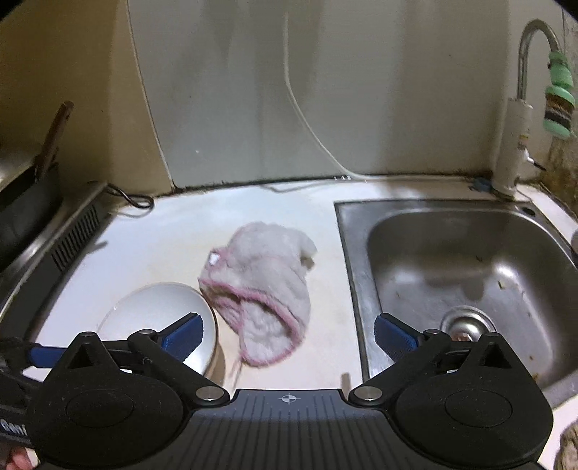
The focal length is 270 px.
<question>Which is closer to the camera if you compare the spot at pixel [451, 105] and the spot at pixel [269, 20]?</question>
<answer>the spot at pixel [269, 20]</answer>
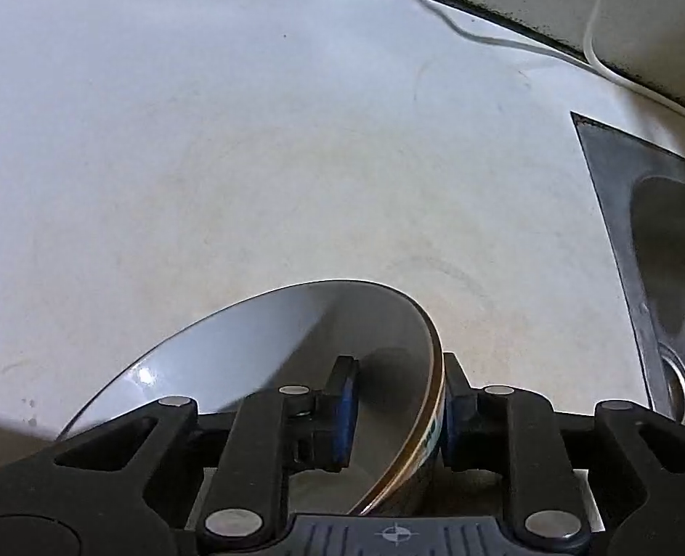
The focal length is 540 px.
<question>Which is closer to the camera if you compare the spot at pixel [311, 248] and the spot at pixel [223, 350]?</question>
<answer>the spot at pixel [223, 350]</answer>
